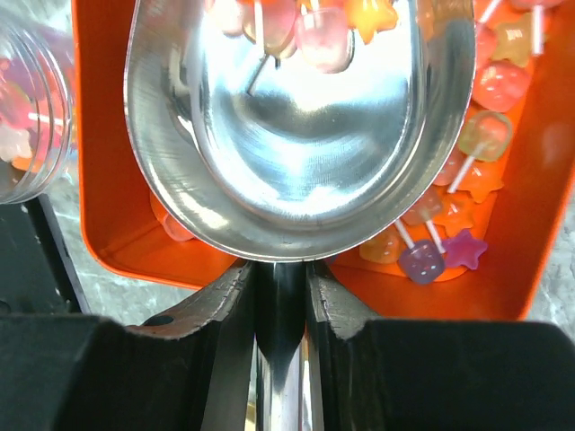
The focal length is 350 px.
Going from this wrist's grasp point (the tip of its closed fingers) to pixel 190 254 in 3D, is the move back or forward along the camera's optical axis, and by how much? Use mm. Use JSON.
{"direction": "forward", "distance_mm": 37}

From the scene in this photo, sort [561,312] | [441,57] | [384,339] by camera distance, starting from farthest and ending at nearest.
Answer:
[561,312] → [441,57] → [384,339]

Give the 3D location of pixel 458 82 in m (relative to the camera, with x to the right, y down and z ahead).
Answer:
(0.052, -0.042, 0.111)

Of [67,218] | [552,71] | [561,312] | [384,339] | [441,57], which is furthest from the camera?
[67,218]

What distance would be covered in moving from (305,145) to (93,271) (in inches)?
7.11

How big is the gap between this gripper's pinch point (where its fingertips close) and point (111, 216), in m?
0.083

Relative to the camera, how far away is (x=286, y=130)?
12.2 cm

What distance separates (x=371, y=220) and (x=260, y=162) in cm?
4.3

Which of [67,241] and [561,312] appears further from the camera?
[67,241]

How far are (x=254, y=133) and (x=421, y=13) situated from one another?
6.9 centimetres

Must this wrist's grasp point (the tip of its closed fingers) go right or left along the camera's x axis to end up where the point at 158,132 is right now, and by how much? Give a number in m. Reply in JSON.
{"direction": "left", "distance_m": 0.040}

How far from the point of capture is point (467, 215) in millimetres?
174

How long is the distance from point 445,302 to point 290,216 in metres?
0.090

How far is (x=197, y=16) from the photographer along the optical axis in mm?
120

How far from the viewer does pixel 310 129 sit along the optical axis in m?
0.122

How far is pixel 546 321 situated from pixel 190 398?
20.2 cm

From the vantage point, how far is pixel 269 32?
0.122m

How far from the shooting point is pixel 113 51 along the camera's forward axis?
0.149 m

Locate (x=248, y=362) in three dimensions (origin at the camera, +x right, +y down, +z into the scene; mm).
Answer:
(-15, 49, 116)

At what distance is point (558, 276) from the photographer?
0.181 meters

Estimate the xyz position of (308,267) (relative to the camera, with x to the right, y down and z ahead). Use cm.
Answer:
(0.5, 1.8, 12.1)

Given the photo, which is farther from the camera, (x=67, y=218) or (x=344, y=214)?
(x=67, y=218)

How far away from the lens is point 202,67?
0.121 meters

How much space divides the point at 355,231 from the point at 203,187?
5.2cm

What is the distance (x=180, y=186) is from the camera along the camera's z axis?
118 millimetres

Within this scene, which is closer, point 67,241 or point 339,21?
point 339,21

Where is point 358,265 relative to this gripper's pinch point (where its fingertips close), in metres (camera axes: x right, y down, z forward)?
(0.039, 0.009, 0.041)
